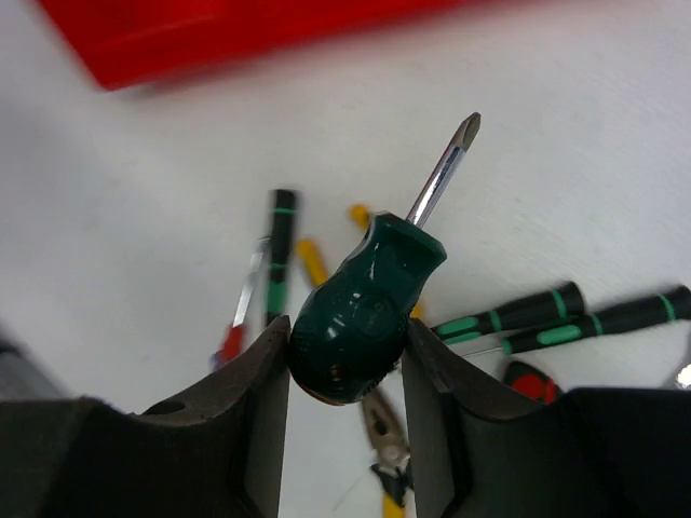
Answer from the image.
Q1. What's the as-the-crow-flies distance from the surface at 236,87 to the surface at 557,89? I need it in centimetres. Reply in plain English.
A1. The distance from the surface at 236,87 to the surface at 557,89 is 19.9 cm.

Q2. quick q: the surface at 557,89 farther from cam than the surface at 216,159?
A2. No.

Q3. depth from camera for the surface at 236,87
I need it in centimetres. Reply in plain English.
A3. Seen from the camera, the surface at 236,87 lies at a depth of 28.1 cm.

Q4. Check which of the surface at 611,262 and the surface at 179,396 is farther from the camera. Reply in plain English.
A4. Out of the surface at 611,262 and the surface at 179,396, the one further from the camera is the surface at 611,262.

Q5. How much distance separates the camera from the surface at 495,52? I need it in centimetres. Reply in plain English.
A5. The camera depth at the surface at 495,52 is 24.6 cm.

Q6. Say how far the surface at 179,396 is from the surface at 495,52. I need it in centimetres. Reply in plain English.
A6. Going straight from the surface at 179,396 to the surface at 495,52 covers 25.1 cm.

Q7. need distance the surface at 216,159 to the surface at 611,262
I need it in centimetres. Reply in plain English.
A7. The distance from the surface at 216,159 to the surface at 611,262 is 25.0 cm.

